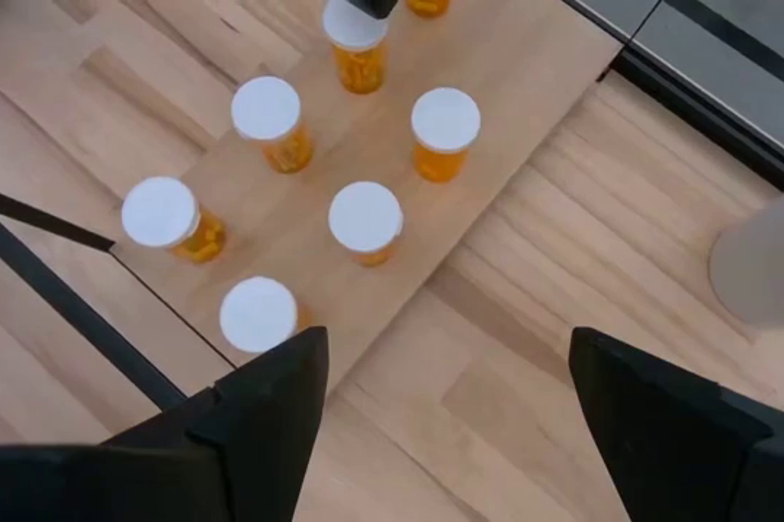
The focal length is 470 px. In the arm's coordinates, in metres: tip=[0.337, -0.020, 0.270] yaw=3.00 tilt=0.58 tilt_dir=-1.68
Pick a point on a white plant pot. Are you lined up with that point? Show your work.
White plant pot: at (783, 280)
Going straight down, the gripper lands at: (431, 362)
Error right in the picture ≈ 0.240 m
Error up in the picture ≈ 0.053 m
Picture right, in the arm's axes = (cos(yaw), sin(yaw)) = (cos(3.00), sin(3.00)) = (-0.990, 0.141)
Picture up, in the arm's axes = (-sin(yaw), cos(yaw)) = (-0.141, -0.990)
Move = error right · picture right + error up · picture up = 0.240 · (-0.990, 0.141) + 0.053 · (-0.141, -0.990) = (-0.245, -0.019) m
Target = tip + move = (0.337, -0.020) + (-0.245, -0.019) = (0.092, -0.039) m
Length of the move = √((-0.245)² + (-0.019)²) = 0.246 m
Lined up (within 0.02 m)? 0.246 ≥ 0.02, so no
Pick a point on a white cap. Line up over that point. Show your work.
White cap: at (444, 115)
Going straight down, the gripper lands at: (431, 362)
Error right in the picture ≈ 0.008 m
Error up in the picture ≈ 0.159 m
Picture right, in the arm's axes = (cos(yaw), sin(yaw)) = (cos(3.00), sin(3.00)) = (-0.990, 0.141)
Picture up, in the arm's axes = (-sin(yaw), cos(yaw)) = (-0.141, -0.990)
Move = error right · picture right + error up · picture up = 0.008 · (-0.990, 0.141) + 0.159 · (-0.141, -0.990) = (-0.030, -0.156) m
Target = tip + move = (0.337, -0.020) + (-0.030, -0.156) = (0.307, -0.176) m
Length of the move = √((-0.030)² + (-0.156)²) = 0.159 m
Already lined up (within 0.02 m)? 0.159 ≥ 0.02, so no
